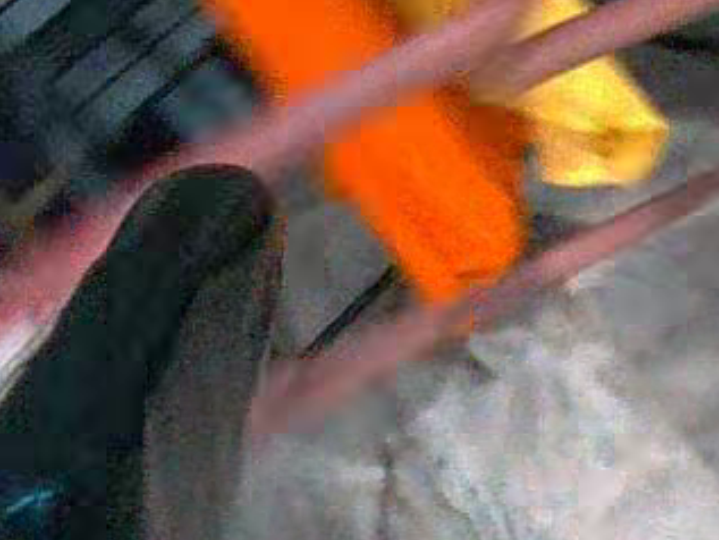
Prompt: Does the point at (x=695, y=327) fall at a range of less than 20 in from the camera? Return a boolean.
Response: False

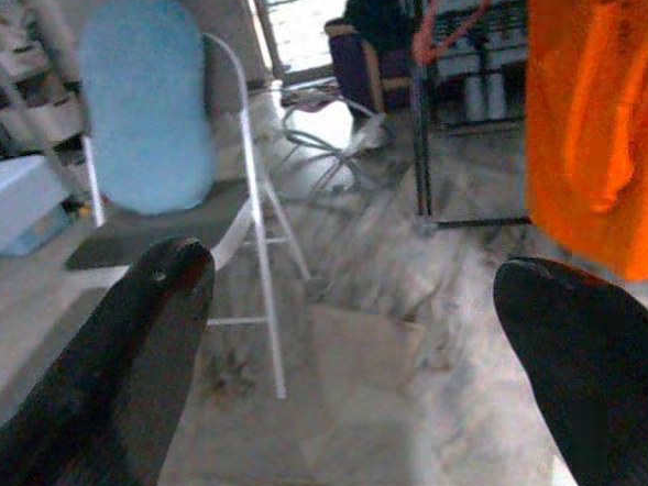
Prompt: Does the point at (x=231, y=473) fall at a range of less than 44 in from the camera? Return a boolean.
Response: True

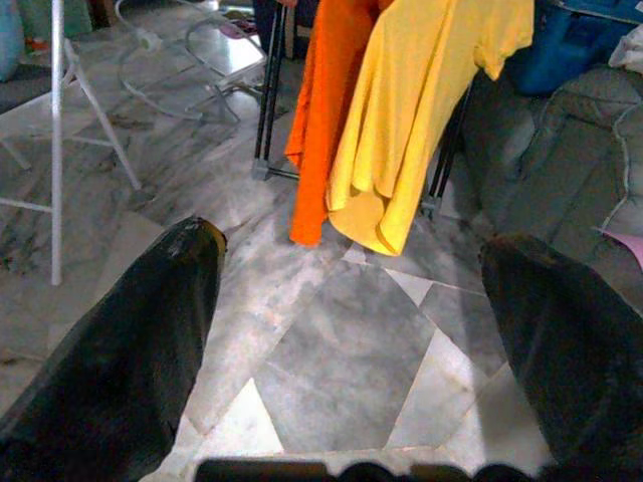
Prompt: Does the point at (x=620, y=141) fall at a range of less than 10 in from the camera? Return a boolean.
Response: False

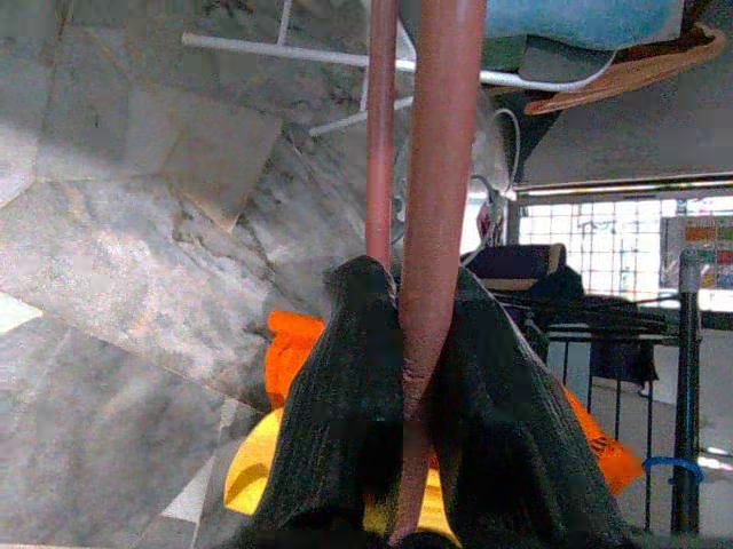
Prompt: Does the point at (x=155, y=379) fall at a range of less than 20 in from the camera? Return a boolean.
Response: False

